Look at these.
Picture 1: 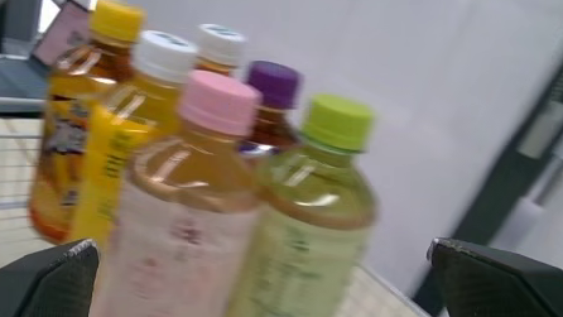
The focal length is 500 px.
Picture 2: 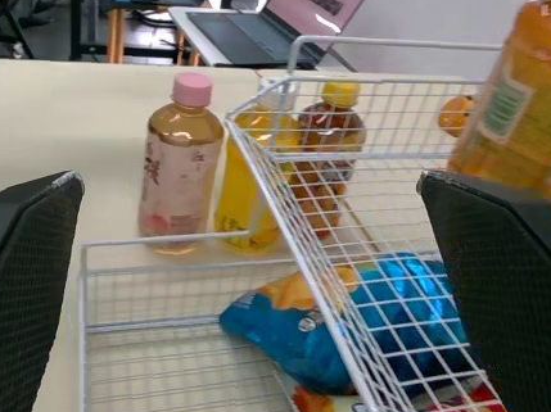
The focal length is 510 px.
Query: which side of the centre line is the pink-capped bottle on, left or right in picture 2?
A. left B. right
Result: A
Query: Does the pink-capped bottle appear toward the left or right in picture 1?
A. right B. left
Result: B
